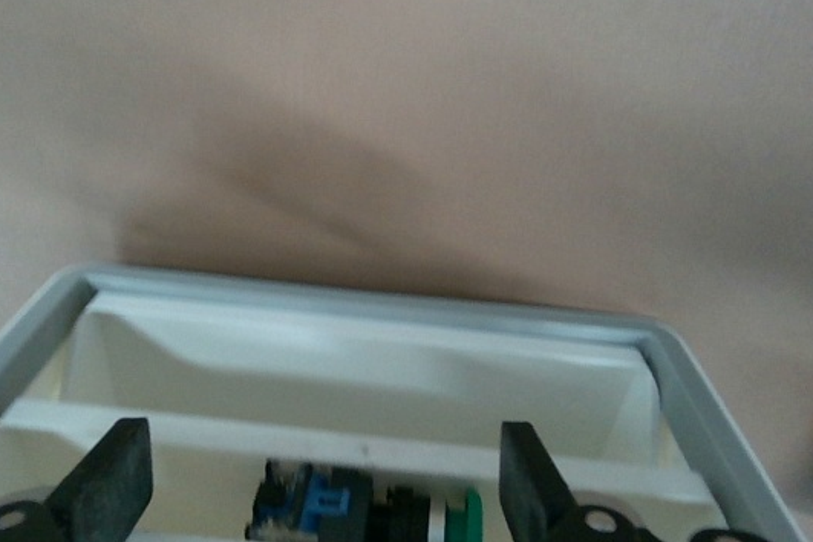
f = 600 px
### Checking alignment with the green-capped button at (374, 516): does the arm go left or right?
Right

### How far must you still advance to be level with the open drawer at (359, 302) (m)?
0.11 metres

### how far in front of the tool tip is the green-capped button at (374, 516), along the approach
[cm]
3 centimetres

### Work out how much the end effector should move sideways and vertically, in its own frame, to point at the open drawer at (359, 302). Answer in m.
Right by 0.01 metres, up by 0.02 metres

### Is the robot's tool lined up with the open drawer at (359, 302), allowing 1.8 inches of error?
Yes

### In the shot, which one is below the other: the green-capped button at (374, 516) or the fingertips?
The green-capped button at (374, 516)

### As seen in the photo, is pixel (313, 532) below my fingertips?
Yes

